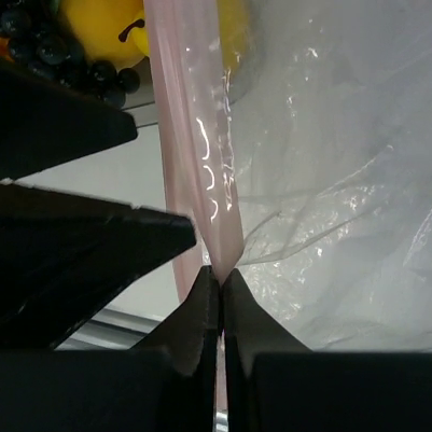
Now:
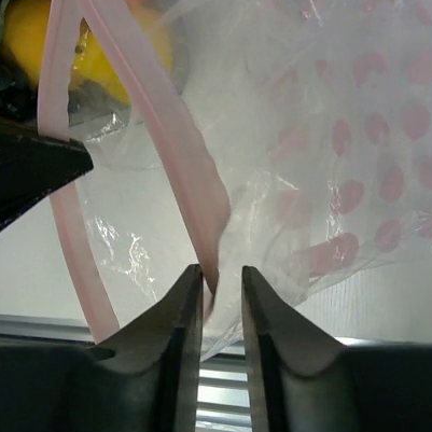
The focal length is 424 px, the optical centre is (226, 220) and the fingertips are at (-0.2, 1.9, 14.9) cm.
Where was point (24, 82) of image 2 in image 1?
[79, 56]
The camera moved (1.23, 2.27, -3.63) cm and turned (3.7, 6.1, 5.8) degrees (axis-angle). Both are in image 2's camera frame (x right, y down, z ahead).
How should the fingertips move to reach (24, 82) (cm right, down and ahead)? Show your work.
Match in image 1: (79, 56)
Lens distortion: small
Corrected for the turn = (79, 56) rotated by (-3.7, -6.1, -5.8) degrees = (15, 98)
Parallax in y = 98 − 82 = 16 px
Pixels from centre = 98 − 220 = -122 px
Depth = (focal length × move down − pixels from centre × move ahead) ÷ parallax = (424 × 2.27 − (-122) × (-3.63)) ÷ 16 = (962.48 − 442.86) ÷ 16 = 519.62 ÷ 16 = 32.5 cm
Right of the camera ≈ -15.6 cm
Down from the camera ≈ -10.7 cm
Offset = (right, down, depth) − fingertips = (-15.6, -10.7, 32.5) − (-0.2, 1.9, 14.9) = (-15.4, -12.6, 17.6) cm
If I closed now, would that point be between the fingertips? no
